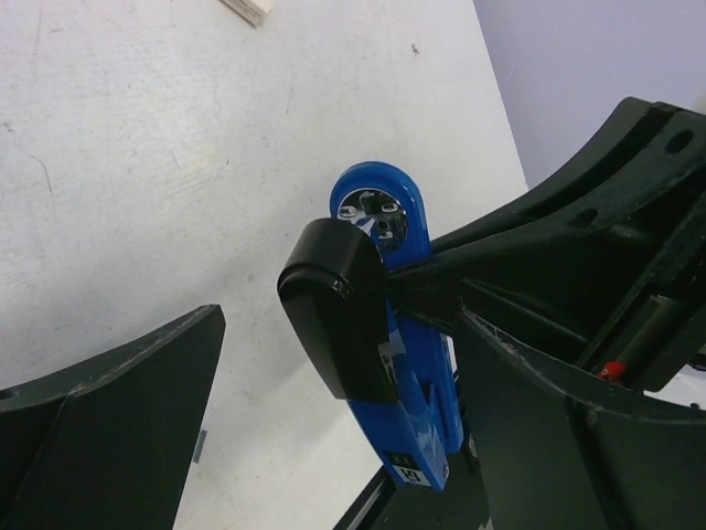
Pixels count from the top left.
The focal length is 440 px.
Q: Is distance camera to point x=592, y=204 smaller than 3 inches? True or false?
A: False.
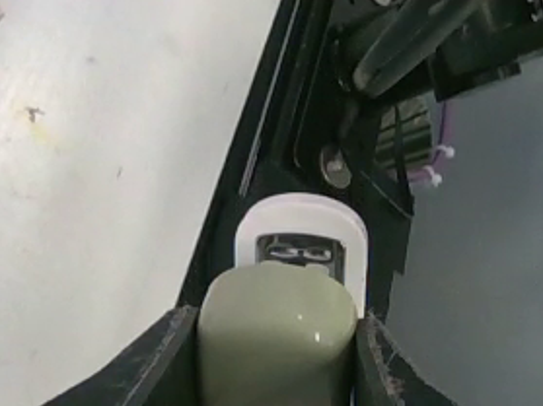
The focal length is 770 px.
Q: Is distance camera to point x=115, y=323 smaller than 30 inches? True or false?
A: True.
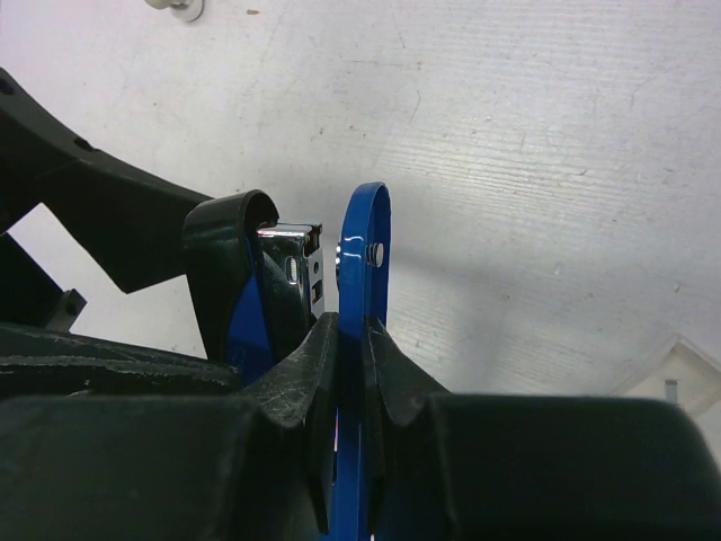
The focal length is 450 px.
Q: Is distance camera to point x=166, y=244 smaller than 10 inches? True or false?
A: True.
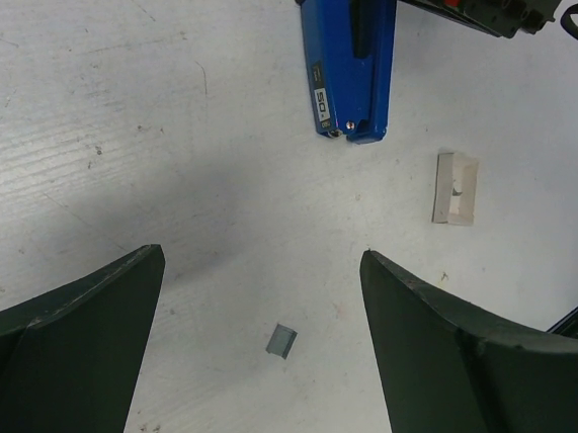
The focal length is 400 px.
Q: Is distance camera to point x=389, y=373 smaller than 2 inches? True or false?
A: False.
